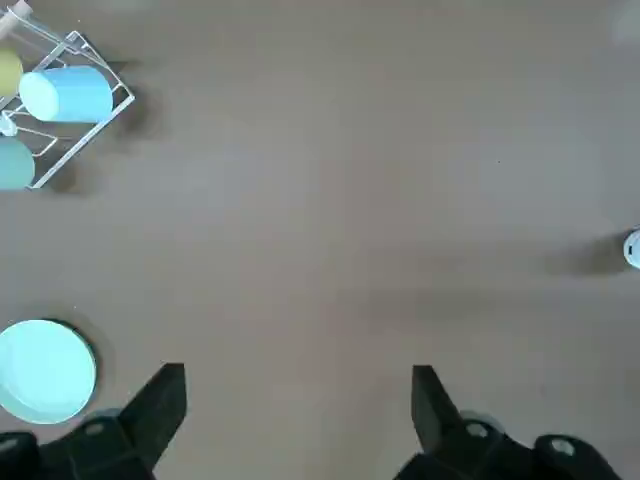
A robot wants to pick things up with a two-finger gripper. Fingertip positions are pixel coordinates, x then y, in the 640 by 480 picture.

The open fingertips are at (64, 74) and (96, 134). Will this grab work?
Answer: No

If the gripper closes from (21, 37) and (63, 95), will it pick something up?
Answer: No

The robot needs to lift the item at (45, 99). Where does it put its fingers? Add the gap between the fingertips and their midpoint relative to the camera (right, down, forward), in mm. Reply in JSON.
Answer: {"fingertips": [[36, 67], [73, 129]], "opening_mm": 89, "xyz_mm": [-343, -189, 495]}

